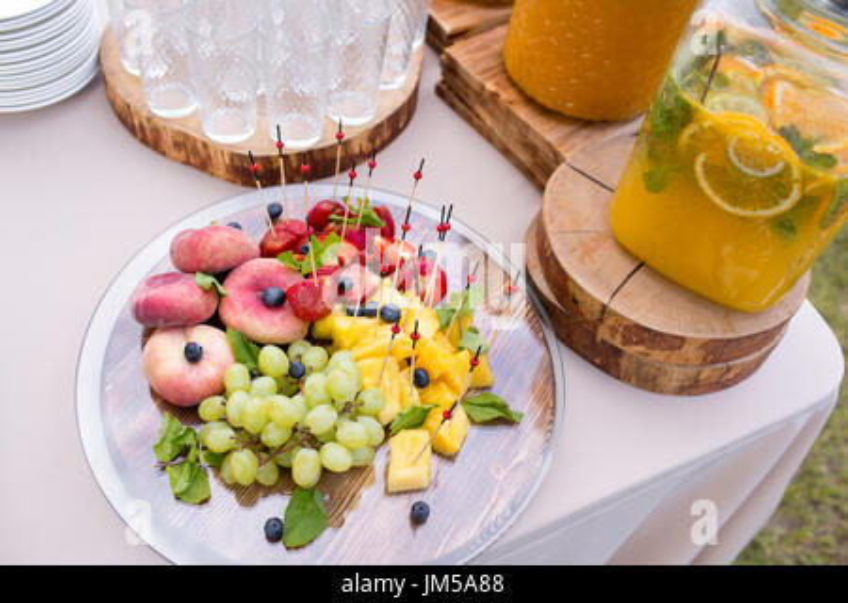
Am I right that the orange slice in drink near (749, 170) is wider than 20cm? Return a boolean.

False

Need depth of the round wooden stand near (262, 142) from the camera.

About 100.6cm from the camera.

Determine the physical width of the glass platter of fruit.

Around 36.5cm, I'd say.

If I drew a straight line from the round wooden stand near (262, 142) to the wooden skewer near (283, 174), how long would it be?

Roughly 7.8cm in a straight line.

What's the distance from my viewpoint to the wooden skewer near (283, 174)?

The depth is 94.3cm.

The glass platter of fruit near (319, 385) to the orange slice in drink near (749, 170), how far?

About 34.9cm, straight-line.

